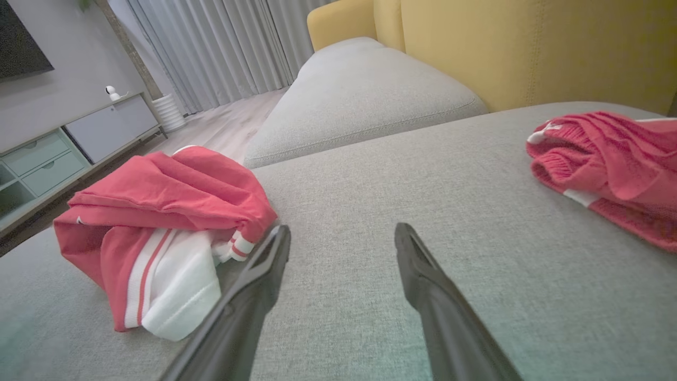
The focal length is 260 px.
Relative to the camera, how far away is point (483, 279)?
155 millimetres

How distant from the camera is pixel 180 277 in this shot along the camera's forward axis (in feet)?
0.579

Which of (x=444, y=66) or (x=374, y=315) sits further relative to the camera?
(x=444, y=66)

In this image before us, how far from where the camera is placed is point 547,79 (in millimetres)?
438

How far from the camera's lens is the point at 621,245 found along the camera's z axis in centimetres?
14.9

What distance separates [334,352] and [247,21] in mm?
3884

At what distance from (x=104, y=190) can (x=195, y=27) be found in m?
3.926

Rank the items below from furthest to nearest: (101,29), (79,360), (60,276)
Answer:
(101,29) → (60,276) → (79,360)

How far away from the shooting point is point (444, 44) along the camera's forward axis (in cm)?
76.0

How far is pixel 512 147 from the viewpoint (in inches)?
10.30

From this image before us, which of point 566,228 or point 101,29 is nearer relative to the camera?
point 566,228

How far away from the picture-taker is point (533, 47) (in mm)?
423

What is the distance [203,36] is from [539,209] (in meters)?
4.048

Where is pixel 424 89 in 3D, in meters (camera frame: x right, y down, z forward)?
(0.190, -0.273, 0.575)

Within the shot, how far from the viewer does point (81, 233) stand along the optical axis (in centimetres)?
22.3

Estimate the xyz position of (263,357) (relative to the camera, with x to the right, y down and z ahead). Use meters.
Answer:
(-0.044, 0.085, 0.152)

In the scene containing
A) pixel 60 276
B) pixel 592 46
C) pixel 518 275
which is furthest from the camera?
pixel 592 46

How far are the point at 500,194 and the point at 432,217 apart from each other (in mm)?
58

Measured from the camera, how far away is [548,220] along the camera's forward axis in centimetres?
17.6

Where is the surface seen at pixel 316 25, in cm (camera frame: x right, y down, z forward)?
(-20.8, -173.1, 237.1)

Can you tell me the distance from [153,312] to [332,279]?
11.7 centimetres

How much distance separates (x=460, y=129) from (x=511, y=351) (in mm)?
277

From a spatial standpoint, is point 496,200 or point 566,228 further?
point 496,200
